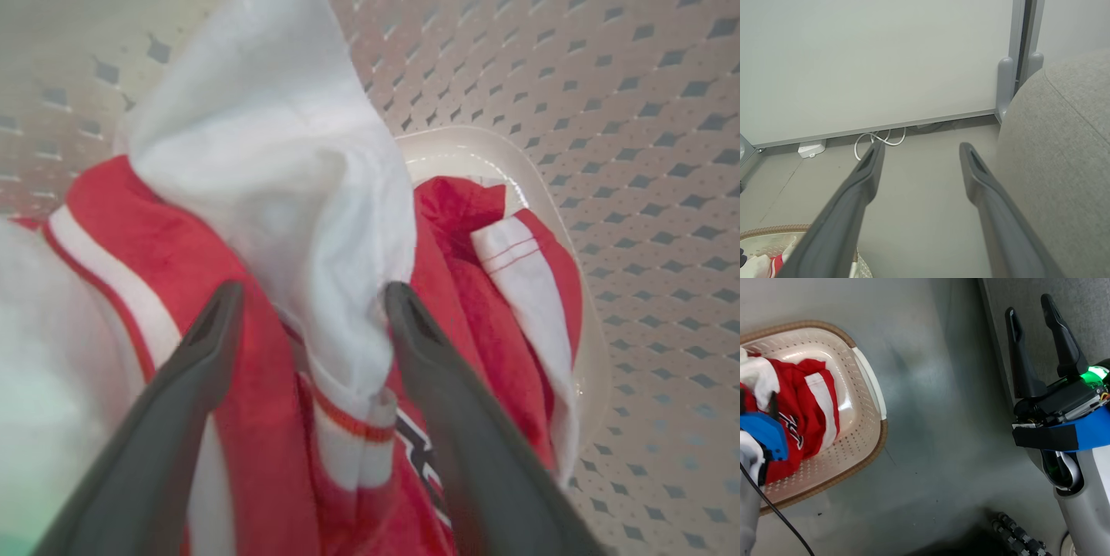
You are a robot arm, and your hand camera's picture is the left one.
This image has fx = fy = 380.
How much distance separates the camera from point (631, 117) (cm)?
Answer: The depth is 14.5 cm.
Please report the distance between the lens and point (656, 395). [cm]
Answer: Around 18.3 cm.
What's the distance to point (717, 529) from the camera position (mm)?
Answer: 145 mm.
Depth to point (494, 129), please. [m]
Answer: Close to 0.181 m.
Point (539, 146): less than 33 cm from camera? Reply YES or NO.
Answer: YES
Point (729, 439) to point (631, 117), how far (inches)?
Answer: 5.1 in
